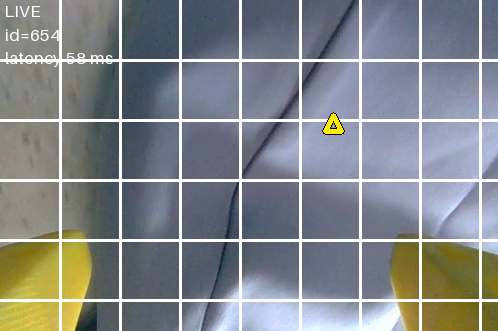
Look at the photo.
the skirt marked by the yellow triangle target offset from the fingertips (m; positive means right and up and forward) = +0.035, +0.004, +0.059
